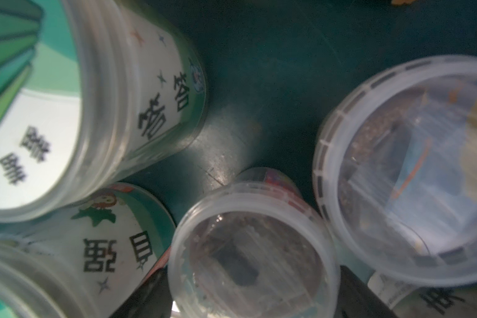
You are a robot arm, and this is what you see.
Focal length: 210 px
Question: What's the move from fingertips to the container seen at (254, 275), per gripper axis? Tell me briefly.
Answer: The container seen at (254, 275) is 0.2 cm to the right, 1.3 cm up and 0.7 cm back.

